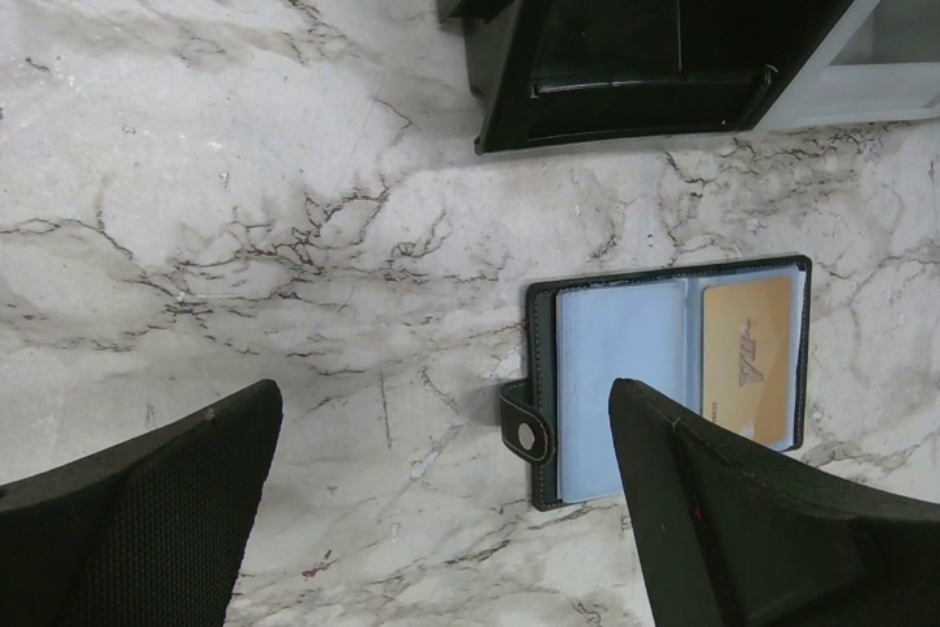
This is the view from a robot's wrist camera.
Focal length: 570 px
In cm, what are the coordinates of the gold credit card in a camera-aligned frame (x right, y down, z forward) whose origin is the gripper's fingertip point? (13.7, -2.5, 11.8)
